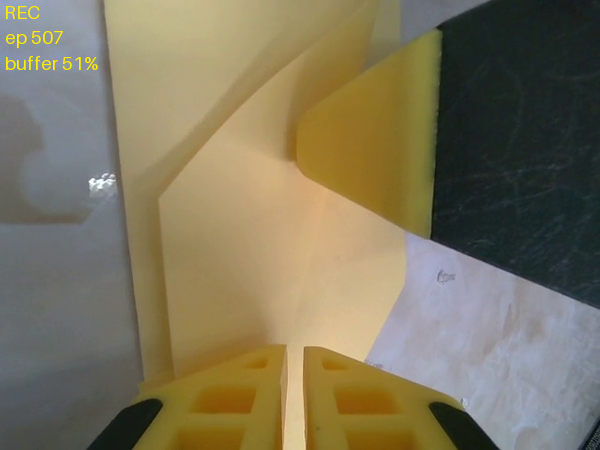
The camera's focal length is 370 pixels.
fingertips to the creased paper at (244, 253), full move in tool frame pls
left 1.4 centimetres, up 2.4 centimetres, forward 1.4 centimetres

